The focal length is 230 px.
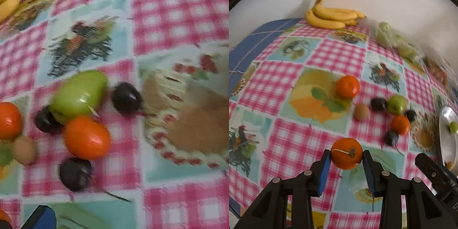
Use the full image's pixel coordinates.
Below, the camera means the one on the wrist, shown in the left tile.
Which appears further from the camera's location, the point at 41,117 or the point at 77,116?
the point at 41,117

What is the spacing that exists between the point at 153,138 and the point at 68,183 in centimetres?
7.6

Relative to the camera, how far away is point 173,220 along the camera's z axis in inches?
5.76

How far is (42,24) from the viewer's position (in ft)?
1.067

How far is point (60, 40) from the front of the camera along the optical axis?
0.287 m

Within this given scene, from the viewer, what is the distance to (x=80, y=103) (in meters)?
0.188

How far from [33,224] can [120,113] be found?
131 millimetres

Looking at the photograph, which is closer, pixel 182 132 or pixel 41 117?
pixel 182 132

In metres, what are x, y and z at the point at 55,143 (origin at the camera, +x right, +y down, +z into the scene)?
(-0.057, 0.027, 0.218)

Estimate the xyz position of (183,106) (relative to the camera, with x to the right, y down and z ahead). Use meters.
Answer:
(0.055, -0.007, 0.182)

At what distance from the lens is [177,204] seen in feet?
0.494

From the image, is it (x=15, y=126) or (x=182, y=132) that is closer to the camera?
(x=182, y=132)

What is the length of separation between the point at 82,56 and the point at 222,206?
205mm

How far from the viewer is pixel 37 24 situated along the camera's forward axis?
33.3 centimetres

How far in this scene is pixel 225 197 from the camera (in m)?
0.139

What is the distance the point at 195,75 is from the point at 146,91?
0.146 feet

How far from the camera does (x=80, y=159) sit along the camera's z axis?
0.178 m
